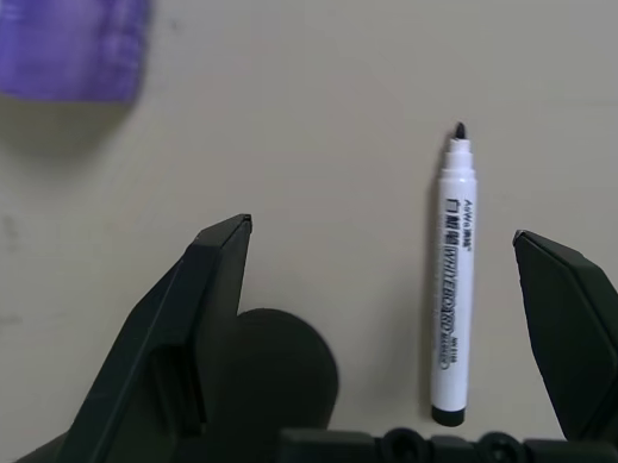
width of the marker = 1.5 cm.
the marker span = 12.1 cm.
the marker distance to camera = 18.1 cm.
